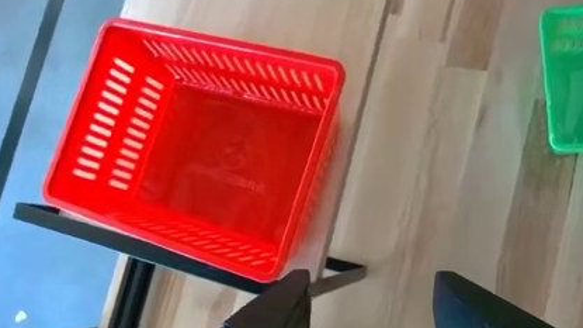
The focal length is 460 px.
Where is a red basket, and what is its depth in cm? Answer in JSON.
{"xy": [197, 147], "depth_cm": 30.0}
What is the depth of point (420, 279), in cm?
39.8
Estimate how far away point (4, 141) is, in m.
1.69
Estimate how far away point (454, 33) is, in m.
0.42
